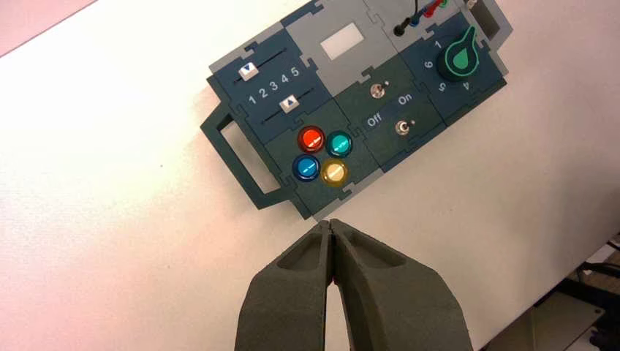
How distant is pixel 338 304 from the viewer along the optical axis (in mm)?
464

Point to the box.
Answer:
(251, 186)

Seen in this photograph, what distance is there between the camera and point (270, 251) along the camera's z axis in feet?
1.487

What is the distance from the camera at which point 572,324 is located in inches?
23.81
